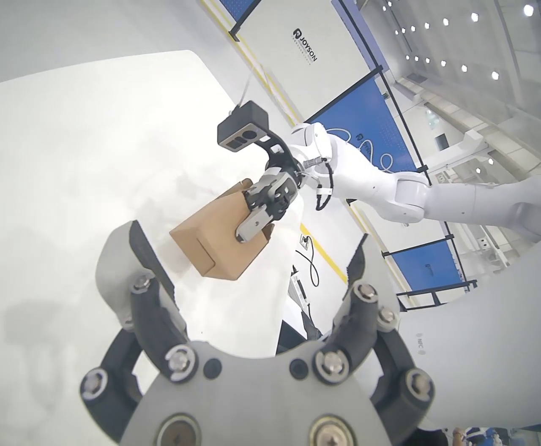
Prompt: How far from the camera would you say the point at <312, 158> is? Round it.
Response: 0.3 m

Prompt: In this picture, how far from the camera is the point at <443, 166>?
A: 2.9 m
B: 4.2 m
C: 6.1 m
Response: B: 4.2 m

Prompt: What's the distance between the point at <443, 166> and the point at <312, 158>?
A: 2.6 m
B: 5.6 m
Response: B: 5.6 m

Prompt: Can you tell how far the point at <199, 14> is from the camera?
A: 1.2 m
B: 3.4 m
C: 2.0 m
Response: C: 2.0 m

